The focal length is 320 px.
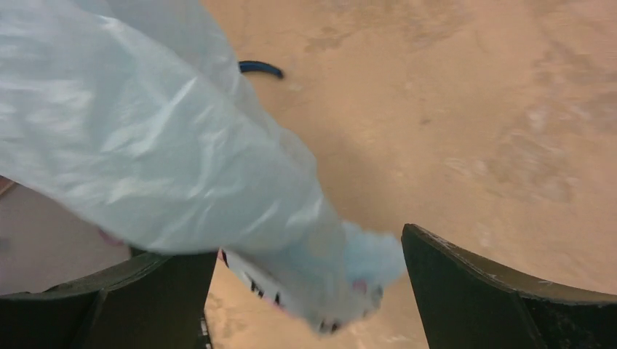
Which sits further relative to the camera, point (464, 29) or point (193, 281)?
point (464, 29)

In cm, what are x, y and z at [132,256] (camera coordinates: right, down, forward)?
(-28.9, 12.3, 49.9)

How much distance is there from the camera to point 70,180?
0.270ft

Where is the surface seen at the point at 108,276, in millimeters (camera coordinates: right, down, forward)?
(-54, 26, 82)

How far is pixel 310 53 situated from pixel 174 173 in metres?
0.410

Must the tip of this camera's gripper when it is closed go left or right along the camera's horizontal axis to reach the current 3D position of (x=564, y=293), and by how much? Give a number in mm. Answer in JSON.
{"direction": "right", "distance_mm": 57}

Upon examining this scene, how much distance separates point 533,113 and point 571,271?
15.4cm

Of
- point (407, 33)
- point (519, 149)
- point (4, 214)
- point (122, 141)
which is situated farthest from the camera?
point (4, 214)

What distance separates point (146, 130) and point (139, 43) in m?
0.023

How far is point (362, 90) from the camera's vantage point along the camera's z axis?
0.406m

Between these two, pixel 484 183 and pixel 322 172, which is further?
pixel 322 172

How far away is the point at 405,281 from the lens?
13.05 inches

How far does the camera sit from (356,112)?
40.3 centimetres

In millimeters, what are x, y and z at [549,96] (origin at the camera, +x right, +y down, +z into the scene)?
(238, -84, 316)

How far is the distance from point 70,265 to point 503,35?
75.7 centimetres

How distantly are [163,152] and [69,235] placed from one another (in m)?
0.662

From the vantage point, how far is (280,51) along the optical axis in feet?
1.578

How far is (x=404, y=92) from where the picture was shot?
38.2cm

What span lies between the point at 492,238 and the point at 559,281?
0.207ft

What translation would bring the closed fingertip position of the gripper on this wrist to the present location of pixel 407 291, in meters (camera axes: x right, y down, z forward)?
(0.099, 0.092, 0.181)

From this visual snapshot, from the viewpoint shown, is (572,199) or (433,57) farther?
(433,57)

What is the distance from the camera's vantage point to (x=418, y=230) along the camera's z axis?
132 mm

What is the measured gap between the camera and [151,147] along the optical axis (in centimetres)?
8.6

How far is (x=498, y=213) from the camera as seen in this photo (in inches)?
12.24

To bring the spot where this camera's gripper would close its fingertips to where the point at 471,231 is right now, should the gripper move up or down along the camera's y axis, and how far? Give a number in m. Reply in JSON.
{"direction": "down", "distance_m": 0.027}

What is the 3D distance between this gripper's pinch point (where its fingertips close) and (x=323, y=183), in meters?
0.252

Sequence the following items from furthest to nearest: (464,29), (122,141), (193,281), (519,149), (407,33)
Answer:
(407,33)
(464,29)
(519,149)
(193,281)
(122,141)
